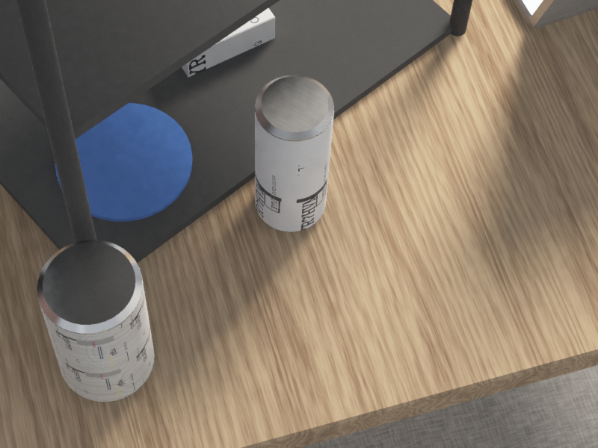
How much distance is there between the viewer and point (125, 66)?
2.746 feet

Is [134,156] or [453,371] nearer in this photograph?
[453,371]

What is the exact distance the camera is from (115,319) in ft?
2.780

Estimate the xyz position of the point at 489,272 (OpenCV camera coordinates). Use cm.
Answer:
(14.0, 3.6, 100.6)

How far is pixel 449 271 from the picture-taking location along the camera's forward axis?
3.301 feet

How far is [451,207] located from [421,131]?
0.071 m

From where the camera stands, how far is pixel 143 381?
0.948 m

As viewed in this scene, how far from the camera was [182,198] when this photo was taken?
1.020m

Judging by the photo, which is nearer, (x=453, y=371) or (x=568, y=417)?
(x=453, y=371)

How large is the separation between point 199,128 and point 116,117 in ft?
0.210

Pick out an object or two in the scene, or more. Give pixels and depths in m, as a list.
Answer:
- coaster [134,163]: 1.029 m

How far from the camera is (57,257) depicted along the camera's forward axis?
866 millimetres

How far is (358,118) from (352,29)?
80 mm

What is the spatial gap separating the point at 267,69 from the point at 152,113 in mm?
99

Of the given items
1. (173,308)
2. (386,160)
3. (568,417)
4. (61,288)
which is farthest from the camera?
(568,417)

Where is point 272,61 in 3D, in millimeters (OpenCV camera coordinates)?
(-21, -129, 1083)

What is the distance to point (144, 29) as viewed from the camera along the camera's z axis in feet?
2.793

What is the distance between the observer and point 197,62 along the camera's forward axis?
3.486 ft
